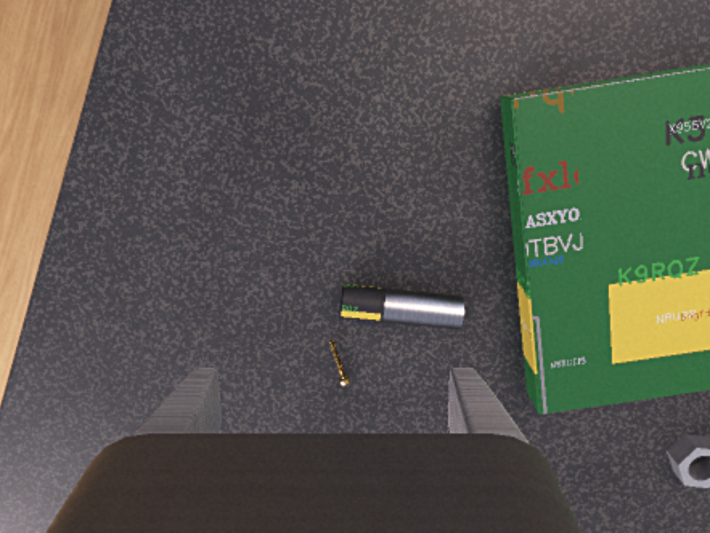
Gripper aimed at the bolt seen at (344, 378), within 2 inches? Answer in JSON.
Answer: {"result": false}
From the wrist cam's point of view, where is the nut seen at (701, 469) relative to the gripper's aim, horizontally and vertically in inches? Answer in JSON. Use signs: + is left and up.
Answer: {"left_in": -8.3, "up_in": -6.1}
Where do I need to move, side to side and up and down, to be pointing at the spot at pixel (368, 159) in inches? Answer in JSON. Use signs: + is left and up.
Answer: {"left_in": -0.4, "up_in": 1.2}
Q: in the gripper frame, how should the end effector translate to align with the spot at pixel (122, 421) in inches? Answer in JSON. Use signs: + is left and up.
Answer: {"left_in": 5.2, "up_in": -4.8}
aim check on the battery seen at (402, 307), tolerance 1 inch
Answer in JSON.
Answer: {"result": false}
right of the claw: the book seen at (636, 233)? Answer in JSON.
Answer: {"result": true}
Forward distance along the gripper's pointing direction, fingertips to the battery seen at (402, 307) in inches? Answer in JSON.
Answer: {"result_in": 6.3}
